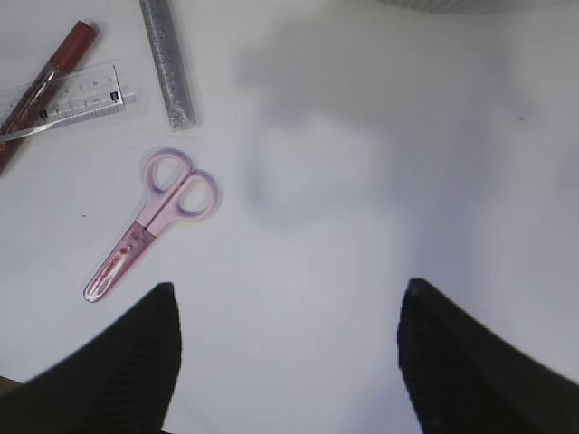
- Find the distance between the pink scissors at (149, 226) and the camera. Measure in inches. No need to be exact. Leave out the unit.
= 12
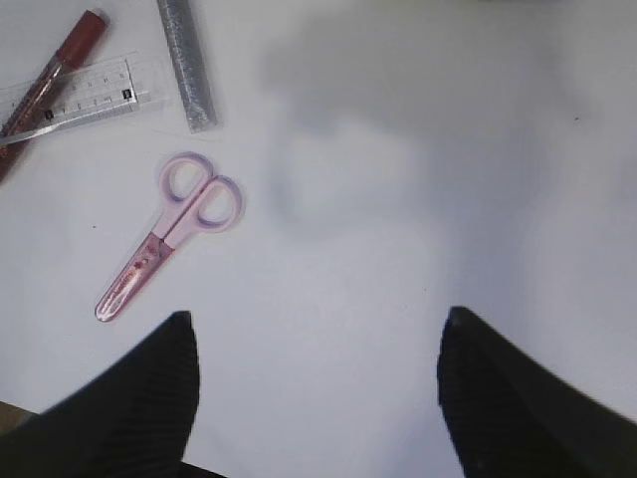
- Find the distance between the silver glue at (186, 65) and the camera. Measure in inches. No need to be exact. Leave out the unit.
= 11
